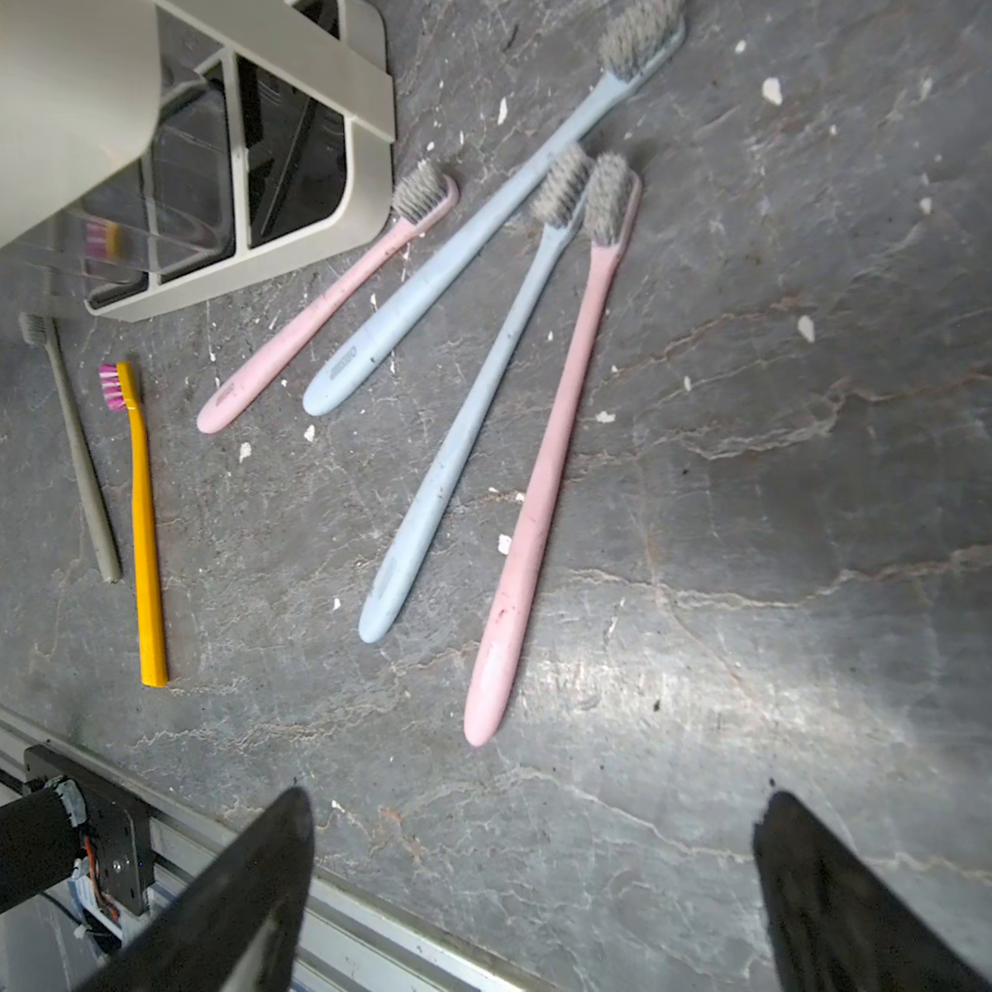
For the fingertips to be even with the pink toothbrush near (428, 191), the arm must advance 0.15 m.
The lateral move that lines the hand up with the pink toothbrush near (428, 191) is 0.04 m to the left.
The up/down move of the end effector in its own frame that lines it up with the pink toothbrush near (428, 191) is 0.09 m up.
